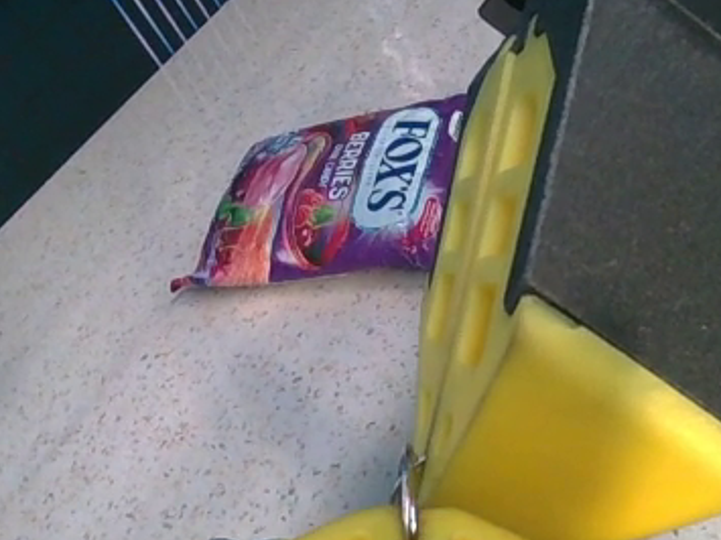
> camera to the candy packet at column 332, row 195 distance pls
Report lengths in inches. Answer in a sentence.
I'd estimate 15.9 inches.
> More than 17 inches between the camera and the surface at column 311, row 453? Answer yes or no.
no
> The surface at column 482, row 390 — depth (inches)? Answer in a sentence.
The camera is 3.3 inches from the surface at column 482, row 390.
